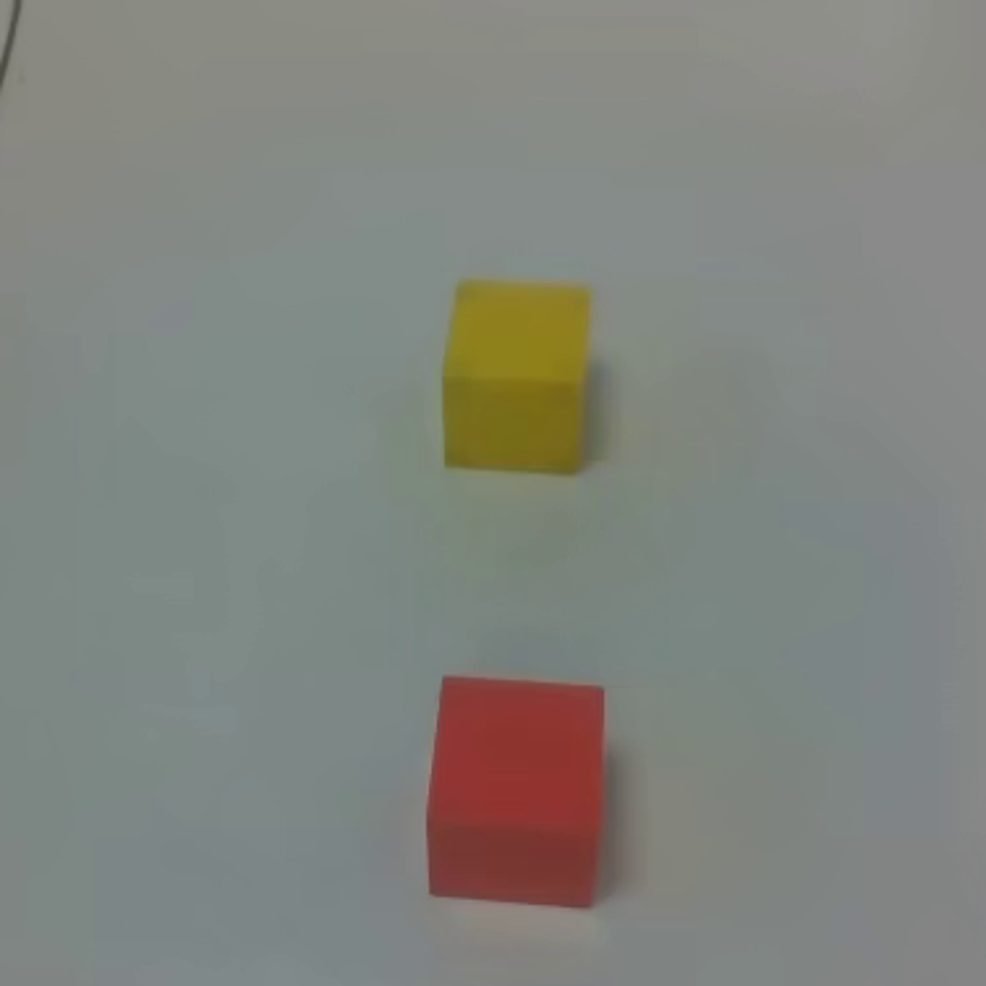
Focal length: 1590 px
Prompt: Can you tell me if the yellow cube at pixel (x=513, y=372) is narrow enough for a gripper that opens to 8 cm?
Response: yes

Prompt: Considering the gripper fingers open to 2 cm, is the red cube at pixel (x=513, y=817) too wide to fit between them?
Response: yes

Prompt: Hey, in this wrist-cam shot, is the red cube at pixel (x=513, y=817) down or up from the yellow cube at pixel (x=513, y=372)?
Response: down

